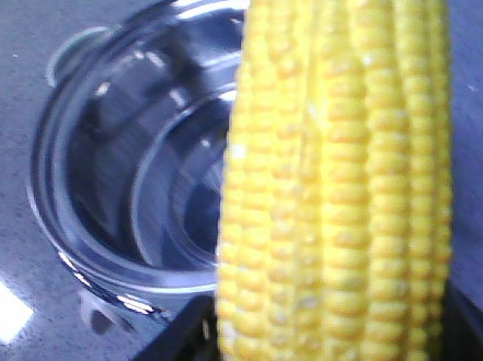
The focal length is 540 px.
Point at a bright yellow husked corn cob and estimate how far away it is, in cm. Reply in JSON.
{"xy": [334, 242], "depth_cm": 9.2}
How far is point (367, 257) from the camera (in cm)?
9.3
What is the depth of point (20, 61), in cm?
61.2
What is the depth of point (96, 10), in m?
0.638
